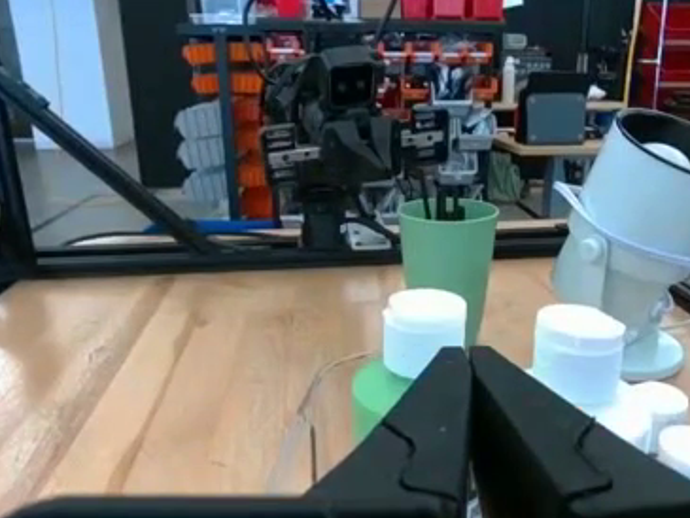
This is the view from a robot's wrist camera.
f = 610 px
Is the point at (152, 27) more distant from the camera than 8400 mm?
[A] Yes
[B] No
[B] No
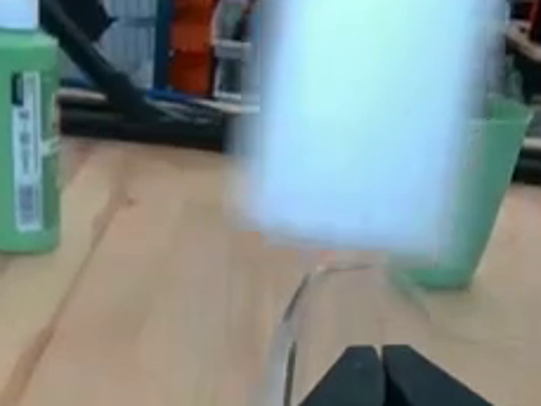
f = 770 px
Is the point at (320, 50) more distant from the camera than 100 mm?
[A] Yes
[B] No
[A] Yes
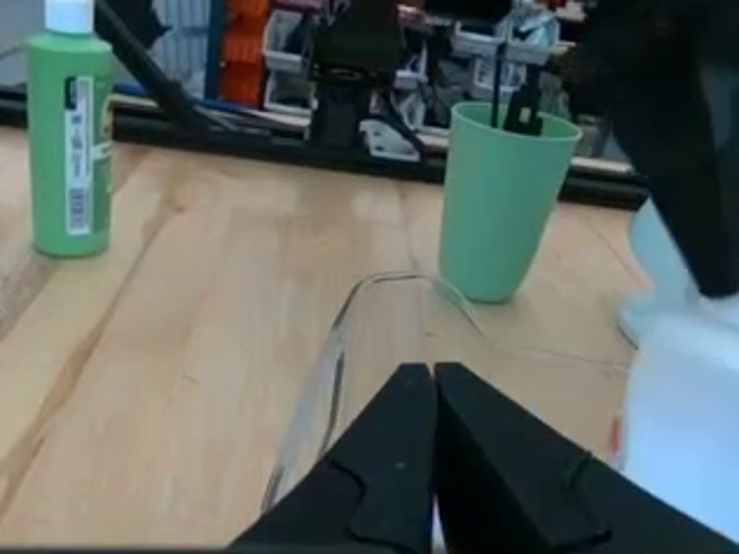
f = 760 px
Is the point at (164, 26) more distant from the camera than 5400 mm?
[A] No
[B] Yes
[A] No
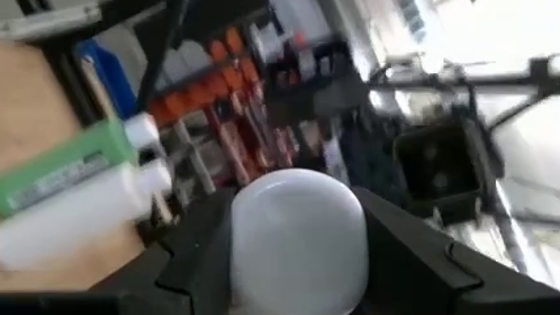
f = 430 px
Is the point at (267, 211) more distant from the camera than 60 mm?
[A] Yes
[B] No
[A] Yes
